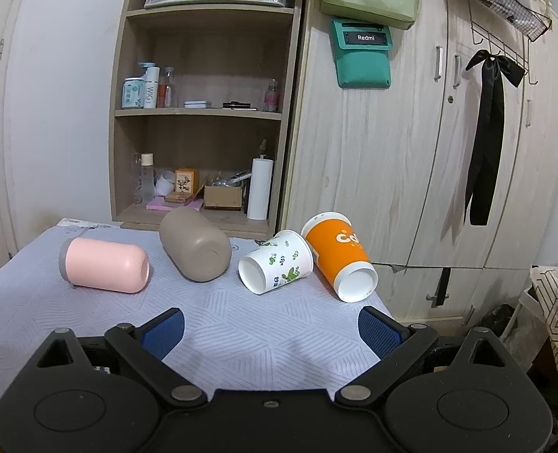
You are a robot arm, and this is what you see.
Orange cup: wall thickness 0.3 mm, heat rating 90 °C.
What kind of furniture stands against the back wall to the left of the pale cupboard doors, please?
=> An open shelving unit
How much further from the lens than the table at (x=266, y=333) is the surface at (x=293, y=308) (centimetres)?
=> 5.2
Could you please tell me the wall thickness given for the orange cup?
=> The wall thickness given for the orange cup is 0.3 mm.
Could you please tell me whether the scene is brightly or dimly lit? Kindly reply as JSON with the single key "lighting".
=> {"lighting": "bright"}
Give me the direct distance from the spot at (x=408, y=153) to the table at (x=266, y=333). Report lengths in centimetres.
=> 62.2
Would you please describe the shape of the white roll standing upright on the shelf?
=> Cylindrical
